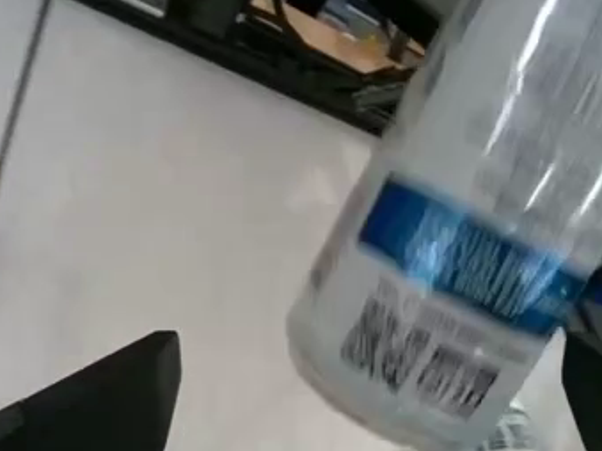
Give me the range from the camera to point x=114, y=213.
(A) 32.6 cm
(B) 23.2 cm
(A) 32.6 cm
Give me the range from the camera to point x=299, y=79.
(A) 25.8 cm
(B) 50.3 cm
(B) 50.3 cm
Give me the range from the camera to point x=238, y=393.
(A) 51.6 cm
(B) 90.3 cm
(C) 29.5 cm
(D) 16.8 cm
(C) 29.5 cm
